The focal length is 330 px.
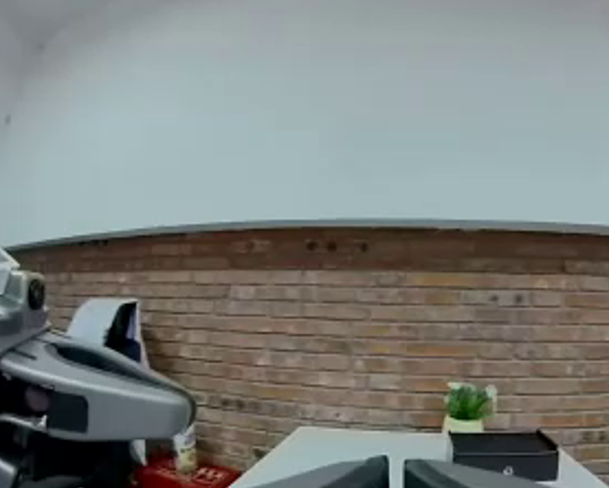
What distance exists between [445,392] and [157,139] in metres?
1.51

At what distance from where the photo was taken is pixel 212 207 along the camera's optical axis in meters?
1.27

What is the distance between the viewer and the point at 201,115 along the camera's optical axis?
4.487 ft

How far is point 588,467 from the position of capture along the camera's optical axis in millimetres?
702

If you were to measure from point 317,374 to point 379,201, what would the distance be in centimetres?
64.0

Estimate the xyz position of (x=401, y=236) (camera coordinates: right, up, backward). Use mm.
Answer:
(339, 32, -1145)

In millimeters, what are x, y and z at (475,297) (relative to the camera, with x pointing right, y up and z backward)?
(572, -175, -1001)

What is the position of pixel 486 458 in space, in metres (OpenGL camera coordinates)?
(0.373, -0.462, -0.544)

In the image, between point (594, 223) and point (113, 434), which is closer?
point (113, 434)

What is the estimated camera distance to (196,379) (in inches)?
51.00

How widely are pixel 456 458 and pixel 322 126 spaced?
110.1 centimetres

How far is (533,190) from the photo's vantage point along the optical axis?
89.3 centimetres

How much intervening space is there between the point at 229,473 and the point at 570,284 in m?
1.45

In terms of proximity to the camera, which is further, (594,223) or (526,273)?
(526,273)

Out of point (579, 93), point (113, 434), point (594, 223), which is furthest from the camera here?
point (579, 93)

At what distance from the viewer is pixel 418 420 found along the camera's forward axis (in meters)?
0.96

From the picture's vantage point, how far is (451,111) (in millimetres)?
1039

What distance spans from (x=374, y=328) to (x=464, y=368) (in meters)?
0.34

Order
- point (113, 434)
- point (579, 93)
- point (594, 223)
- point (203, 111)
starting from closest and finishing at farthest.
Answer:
point (113, 434)
point (594, 223)
point (579, 93)
point (203, 111)

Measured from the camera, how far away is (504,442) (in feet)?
1.98

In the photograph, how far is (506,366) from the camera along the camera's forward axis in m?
0.91

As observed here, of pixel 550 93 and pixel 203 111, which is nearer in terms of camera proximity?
pixel 550 93

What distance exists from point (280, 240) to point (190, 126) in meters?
0.61
